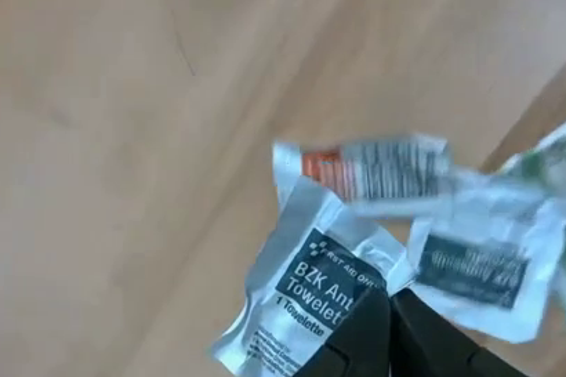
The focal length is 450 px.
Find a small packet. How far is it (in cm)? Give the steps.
Pixel: (486, 247)
Edge pixels: (412, 230), (553, 273)
Apparent size = sqrt((553 - 412)**2 + (273 - 230)**2) = 147 px
True size ~ 5.2 cm
Distance = focal length * true size / apparent size = 450 * 5.2 / 147 = 15.9 cm
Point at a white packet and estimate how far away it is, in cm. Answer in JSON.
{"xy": [330, 256], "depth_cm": 11.1}
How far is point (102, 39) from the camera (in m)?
0.162
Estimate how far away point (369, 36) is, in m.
0.152
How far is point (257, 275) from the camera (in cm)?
11.7
